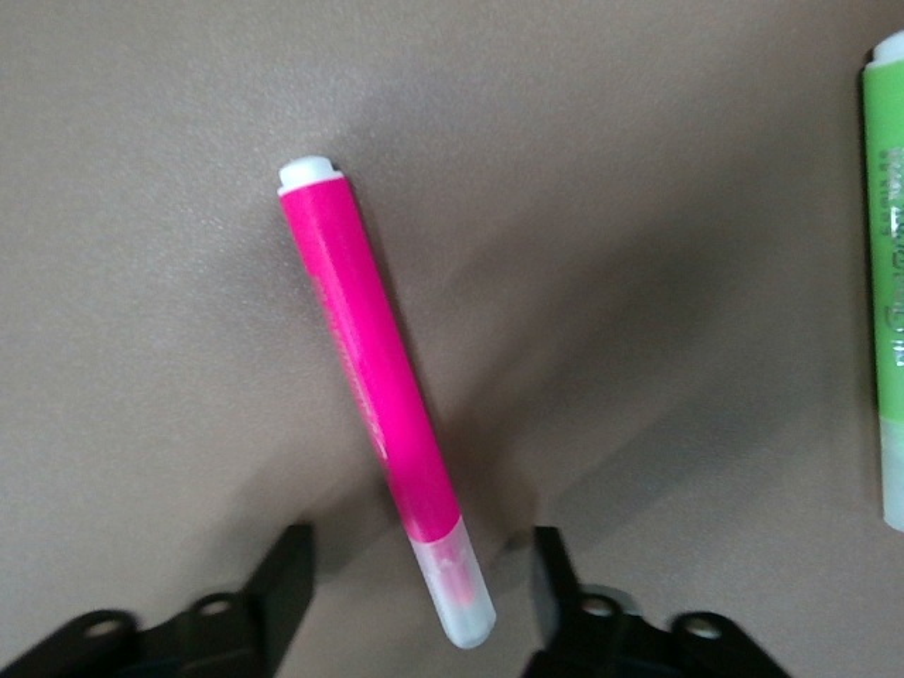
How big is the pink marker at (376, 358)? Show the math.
Actual size ≈ 13.8 cm
Opposite edges: (301, 158), (482, 641)
Apparent size = √((482 - 301)² + (641 - 158)²) = 516 px
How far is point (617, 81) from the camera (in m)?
0.130
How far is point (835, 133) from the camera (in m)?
0.137
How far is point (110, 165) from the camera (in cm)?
12.5
